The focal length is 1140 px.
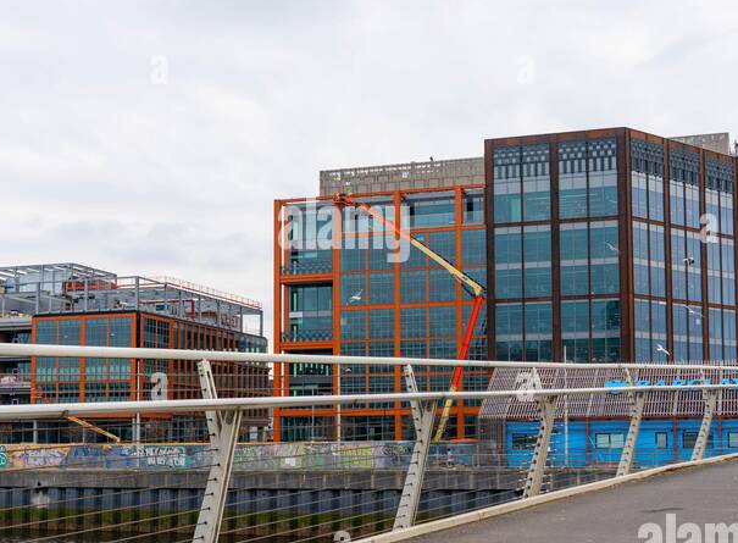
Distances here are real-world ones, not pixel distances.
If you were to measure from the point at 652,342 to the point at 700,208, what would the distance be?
9962 millimetres

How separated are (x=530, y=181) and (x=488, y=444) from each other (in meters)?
38.9

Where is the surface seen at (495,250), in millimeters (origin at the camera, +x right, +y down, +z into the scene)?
(7972, -1282, 72219)

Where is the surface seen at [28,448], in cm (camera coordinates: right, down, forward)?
(-191, 99, 634)

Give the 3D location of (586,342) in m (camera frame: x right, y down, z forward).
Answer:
(13.12, 4.30, 69.44)

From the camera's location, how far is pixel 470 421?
65.5 metres

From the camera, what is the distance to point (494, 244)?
72.2 metres

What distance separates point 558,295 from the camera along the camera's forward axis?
7057cm

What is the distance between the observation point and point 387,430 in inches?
2054

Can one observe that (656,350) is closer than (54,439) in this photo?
No

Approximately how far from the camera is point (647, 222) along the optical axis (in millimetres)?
70504

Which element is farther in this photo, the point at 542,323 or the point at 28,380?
the point at 542,323

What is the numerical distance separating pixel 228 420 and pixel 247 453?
10.6ft

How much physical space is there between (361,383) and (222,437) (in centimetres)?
5781

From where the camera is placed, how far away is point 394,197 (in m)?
80.0

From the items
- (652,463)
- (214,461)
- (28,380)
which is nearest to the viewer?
(214,461)

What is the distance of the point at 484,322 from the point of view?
79.3 metres

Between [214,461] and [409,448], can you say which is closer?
[214,461]

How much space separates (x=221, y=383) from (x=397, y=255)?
241 feet

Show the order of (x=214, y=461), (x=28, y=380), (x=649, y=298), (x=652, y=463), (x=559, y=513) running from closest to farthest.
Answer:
(x=214, y=461) < (x=28, y=380) < (x=559, y=513) < (x=652, y=463) < (x=649, y=298)

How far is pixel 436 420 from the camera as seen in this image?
860 centimetres

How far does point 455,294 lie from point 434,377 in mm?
18064

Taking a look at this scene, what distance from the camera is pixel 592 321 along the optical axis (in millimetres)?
69591
